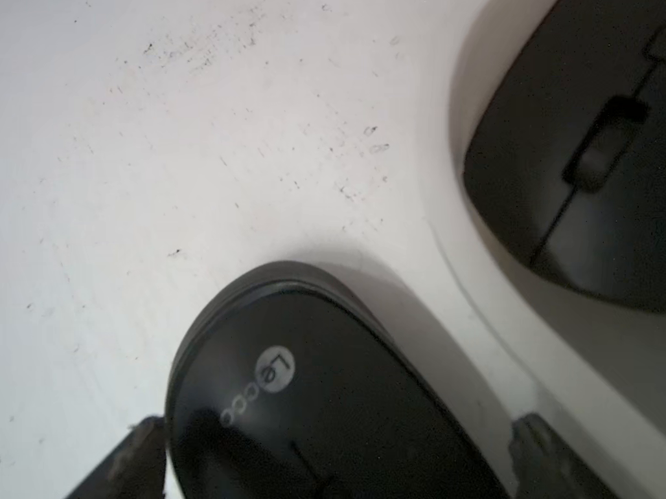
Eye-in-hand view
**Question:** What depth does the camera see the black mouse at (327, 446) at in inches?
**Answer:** 4 inches.

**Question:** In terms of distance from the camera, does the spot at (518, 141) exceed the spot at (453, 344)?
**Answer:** No.

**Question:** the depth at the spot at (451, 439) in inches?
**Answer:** 4 inches.

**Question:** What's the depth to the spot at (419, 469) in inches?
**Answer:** 4 inches.

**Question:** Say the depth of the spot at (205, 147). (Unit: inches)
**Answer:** 7 inches.

